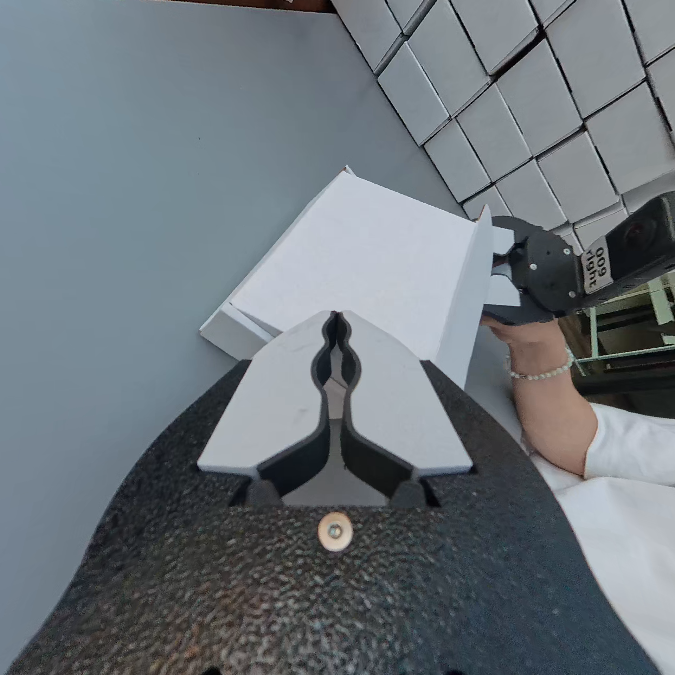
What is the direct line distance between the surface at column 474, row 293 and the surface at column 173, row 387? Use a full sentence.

A string stretched from the surface at column 474, row 293 to the surface at column 173, row 387 would measure 19.4 cm.

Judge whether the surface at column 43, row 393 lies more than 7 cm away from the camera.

yes

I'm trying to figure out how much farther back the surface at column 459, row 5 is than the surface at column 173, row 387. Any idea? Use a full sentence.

Depth-wise, the surface at column 459, row 5 exceeds the surface at column 173, row 387 by 15.7 cm.

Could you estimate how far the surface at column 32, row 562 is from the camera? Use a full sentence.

Measured from the camera, the surface at column 32, row 562 is 11.5 cm away.

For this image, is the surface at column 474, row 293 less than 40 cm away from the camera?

yes

